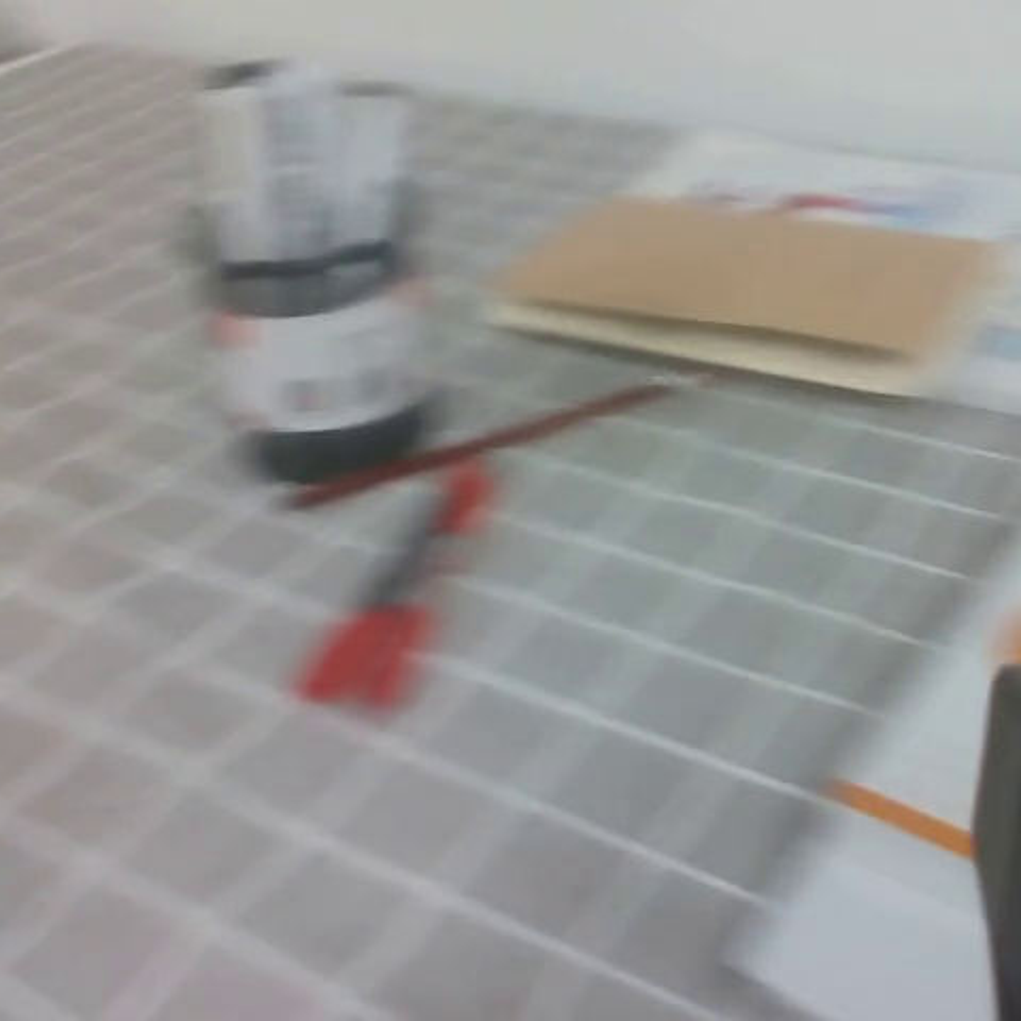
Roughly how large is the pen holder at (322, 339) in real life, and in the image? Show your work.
True size ≈ 9.0 cm
Edge pixels: (315, 258), (336, 476)
Apparent size = sqrt((336 - 315)^2 + (476 - 258)^2) = 219 px
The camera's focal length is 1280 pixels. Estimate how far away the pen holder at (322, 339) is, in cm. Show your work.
Depth = focal length * true size / apparent size = 1280 * 9.0 / 219 = 52.6 cm
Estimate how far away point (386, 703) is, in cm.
41.9
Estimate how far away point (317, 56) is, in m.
0.986
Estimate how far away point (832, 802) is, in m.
0.368
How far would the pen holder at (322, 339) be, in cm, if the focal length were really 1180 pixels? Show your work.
Depth = focal length * true size / apparent size = 1180 * 9.0 / 219 = 48.5 cm
